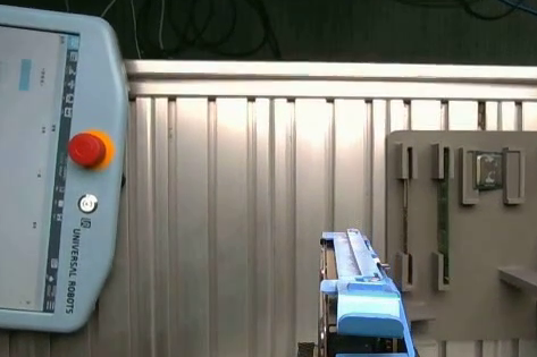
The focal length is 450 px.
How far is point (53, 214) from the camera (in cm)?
41.2
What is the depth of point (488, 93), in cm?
46.4
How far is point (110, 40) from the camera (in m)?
0.404
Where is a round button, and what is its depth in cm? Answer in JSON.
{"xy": [85, 149], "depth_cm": 38.7}
